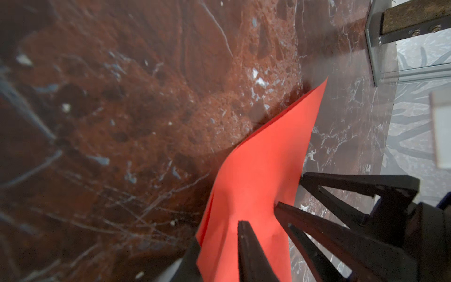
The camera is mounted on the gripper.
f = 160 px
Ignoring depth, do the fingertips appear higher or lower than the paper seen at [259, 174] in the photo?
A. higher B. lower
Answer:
B
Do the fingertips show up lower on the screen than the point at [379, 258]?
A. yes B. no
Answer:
B
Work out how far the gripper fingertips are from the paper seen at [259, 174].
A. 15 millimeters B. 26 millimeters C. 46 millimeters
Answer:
C
